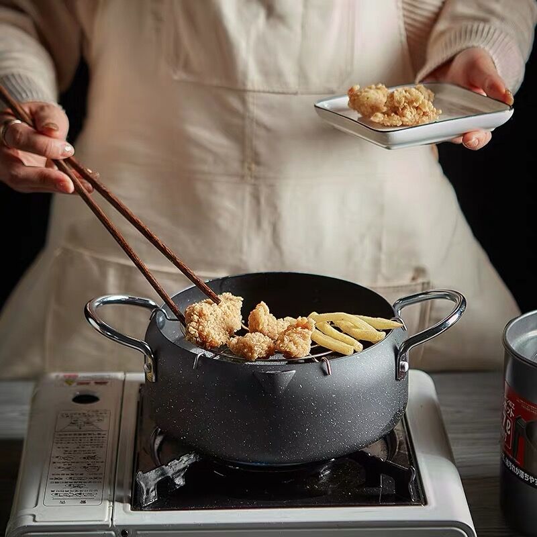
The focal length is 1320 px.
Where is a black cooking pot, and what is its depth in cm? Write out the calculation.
Location: (276, 385)
Edge pixels: (147, 377), (458, 318)
Apparent size = sqrt((458 - 147)^2 + (377 - 318)^2) = 317 px
Physical size ≈ 23.7 cm
Depth = focal length * physical size / apparent size = 1320 * 23.7 / 317 = 98.7 cm
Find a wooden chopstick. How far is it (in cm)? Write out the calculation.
Location: (141, 227)
Edge pixels: (68, 158), (219, 301)
Apparent size = sqrt((219 - 68)^2 + (301 - 158)^2) = 208 px
Physical size ≈ 17.0 cm
Depth = focal length * physical size / apparent size = 1320 * 17.0 / 208 = 107.9 cm
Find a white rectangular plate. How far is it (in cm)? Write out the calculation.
Location: (434, 132)
Edge pixels: (324, 120), (512, 112)
Apparent size = sqrt((512 - 324)^2 + (120 - 112)^2) = 188 px
Physical size ≈ 17.1 cm
Depth = focal length * physical size / apparent size = 1320 * 17.1 / 188 = 120.1 cm
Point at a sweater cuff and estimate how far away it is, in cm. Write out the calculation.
Location: (478, 39)
Edge pixels: (429, 45), (522, 58)
Apparent size = sqrt((522 - 429)^2 + (58 - 45)^2) = 94 px
Physical size ≈ 9.9 cm
Depth = focal length * physical size / apparent size = 1320 * 9.9 / 94 = 139.0 cm
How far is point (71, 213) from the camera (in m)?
1.51
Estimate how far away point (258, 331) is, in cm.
103.7
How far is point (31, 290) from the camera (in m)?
1.56
